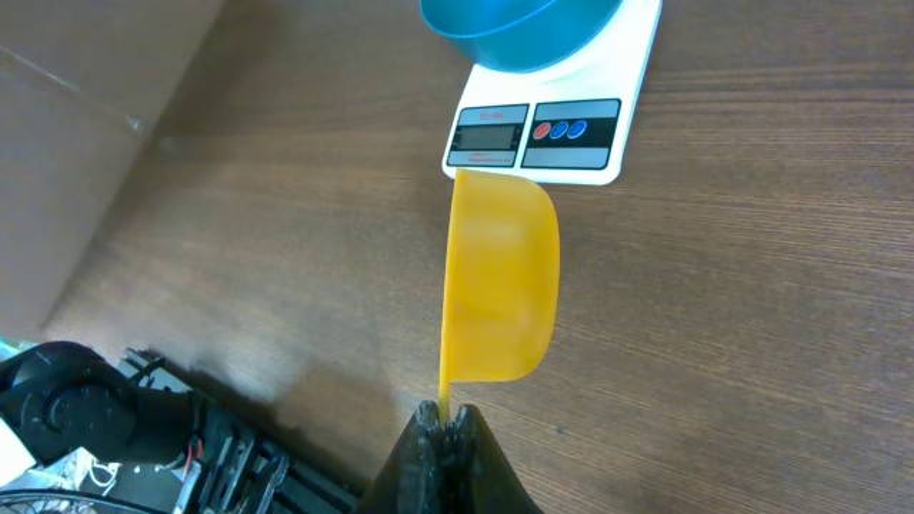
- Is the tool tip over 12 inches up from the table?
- No
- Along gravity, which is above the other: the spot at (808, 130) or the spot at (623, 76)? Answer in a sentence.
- Of the spot at (808, 130) and the spot at (623, 76), the spot at (623, 76) is higher.
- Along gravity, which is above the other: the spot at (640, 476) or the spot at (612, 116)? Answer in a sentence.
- Of the spot at (640, 476) and the spot at (612, 116), the spot at (612, 116) is higher.
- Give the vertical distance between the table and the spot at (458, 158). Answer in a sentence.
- Measured up from the table, the spot at (458, 158) is at 0.6 inches.
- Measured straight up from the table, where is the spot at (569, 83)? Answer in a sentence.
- Relative to the table, the height of the spot at (569, 83) is 0.9 inches.
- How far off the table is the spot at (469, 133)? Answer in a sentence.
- Relative to the table, the height of the spot at (469, 133) is 0.7 inches.
